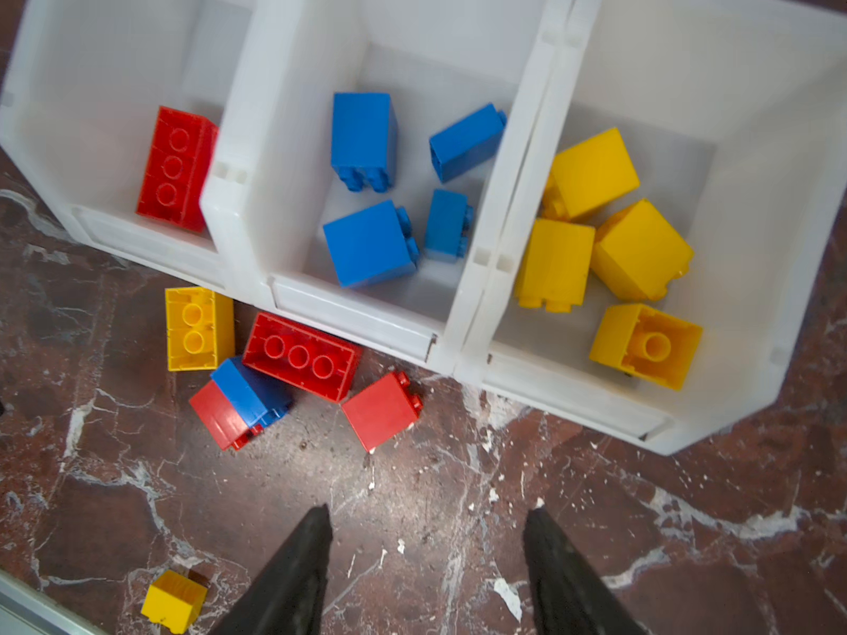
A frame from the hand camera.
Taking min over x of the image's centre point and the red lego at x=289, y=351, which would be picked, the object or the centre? The object.
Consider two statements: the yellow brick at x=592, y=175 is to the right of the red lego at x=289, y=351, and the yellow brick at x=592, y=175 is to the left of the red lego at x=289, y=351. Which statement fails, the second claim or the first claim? The second claim.
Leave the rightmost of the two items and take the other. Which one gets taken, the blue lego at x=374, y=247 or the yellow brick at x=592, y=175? The blue lego.
